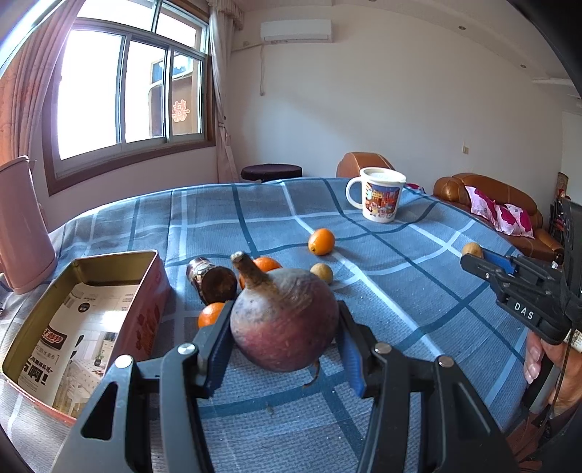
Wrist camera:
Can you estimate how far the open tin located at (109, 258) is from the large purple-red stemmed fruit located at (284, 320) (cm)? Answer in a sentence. In the real scene, the large purple-red stemmed fruit located at (284, 320) and the open tin located at (109, 258) are separated by 25 centimeters, point to point.
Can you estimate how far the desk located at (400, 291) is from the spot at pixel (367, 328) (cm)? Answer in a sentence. In the real scene, the spot at pixel (367, 328) and the desk located at (400, 291) are separated by 18 centimeters, point to point.
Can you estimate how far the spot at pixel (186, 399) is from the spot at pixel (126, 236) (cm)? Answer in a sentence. In the real scene, the spot at pixel (126, 236) and the spot at pixel (186, 399) are separated by 38 centimeters, point to point.
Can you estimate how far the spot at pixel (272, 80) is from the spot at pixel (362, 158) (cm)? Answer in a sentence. In the real scene, the spot at pixel (362, 158) and the spot at pixel (272, 80) are separated by 159 centimeters, point to point.
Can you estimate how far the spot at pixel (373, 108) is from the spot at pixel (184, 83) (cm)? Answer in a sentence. In the real scene, the spot at pixel (184, 83) and the spot at pixel (373, 108) are separated by 201 centimeters, point to point.
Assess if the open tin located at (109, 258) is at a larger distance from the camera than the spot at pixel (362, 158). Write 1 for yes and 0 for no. 0
